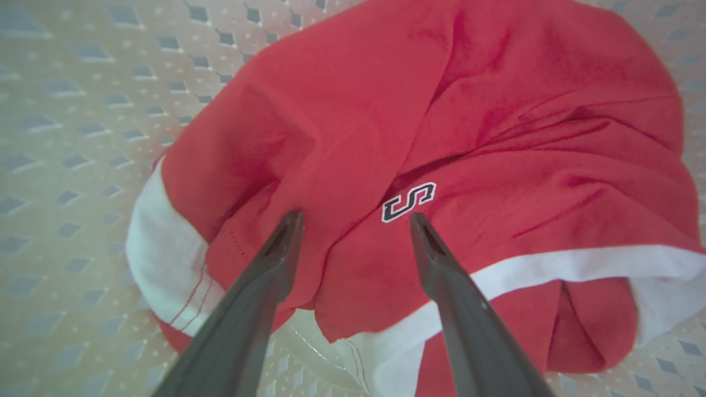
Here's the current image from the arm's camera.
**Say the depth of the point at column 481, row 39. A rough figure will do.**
0.11 m

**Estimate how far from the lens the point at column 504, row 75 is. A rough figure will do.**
0.12 m

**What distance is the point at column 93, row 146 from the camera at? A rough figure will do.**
0.09 m

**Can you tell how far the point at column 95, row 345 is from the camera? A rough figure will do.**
0.09 m

